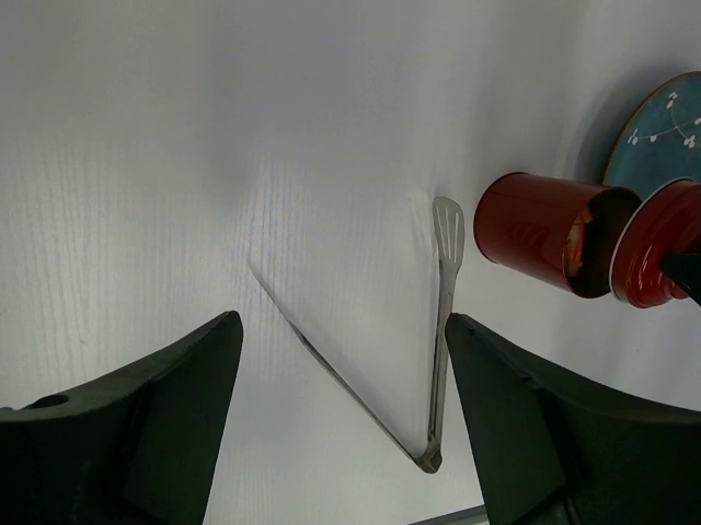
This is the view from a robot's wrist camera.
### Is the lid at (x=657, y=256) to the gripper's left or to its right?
Right.

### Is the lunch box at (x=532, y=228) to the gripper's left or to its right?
Right.

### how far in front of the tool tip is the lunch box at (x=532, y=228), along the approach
15.1 cm.

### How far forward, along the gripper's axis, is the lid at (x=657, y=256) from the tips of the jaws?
8.7 cm.

